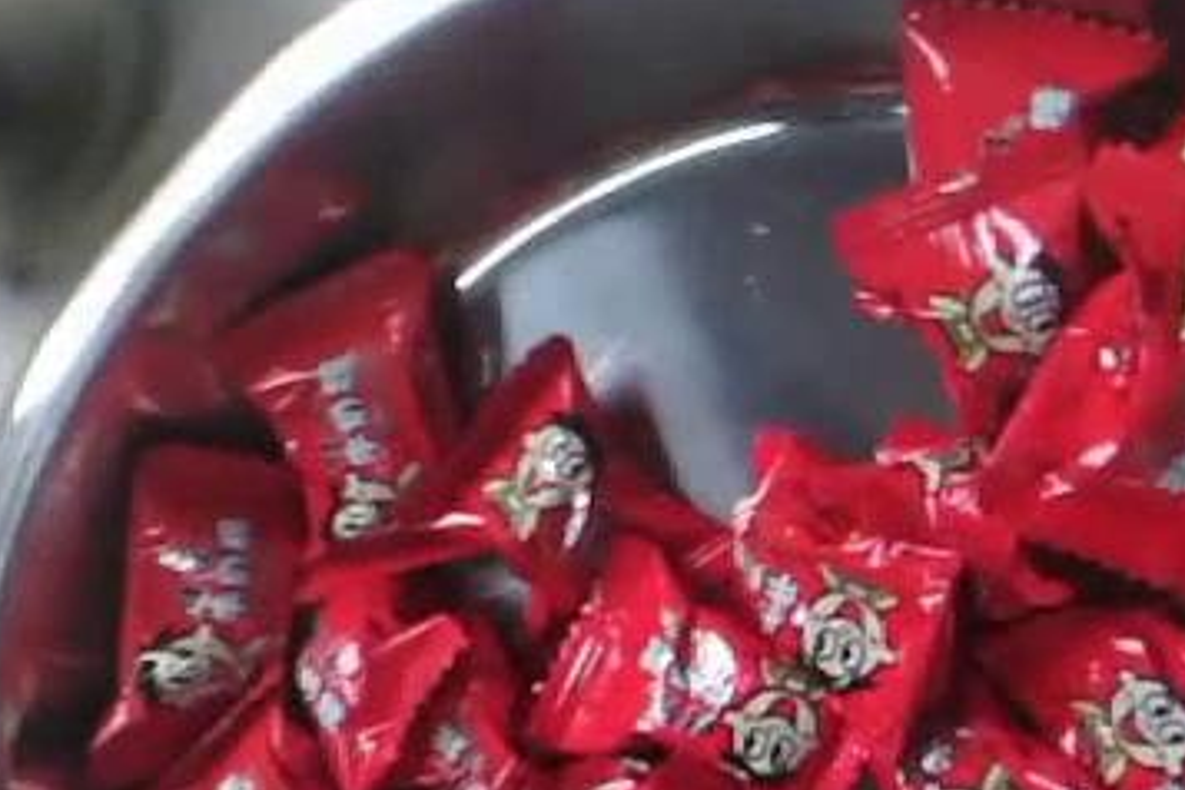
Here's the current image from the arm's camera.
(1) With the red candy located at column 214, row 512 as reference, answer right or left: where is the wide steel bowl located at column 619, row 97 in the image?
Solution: Right
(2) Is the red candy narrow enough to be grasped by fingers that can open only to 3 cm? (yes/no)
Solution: Yes
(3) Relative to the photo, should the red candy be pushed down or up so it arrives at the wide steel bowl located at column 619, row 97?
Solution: Up
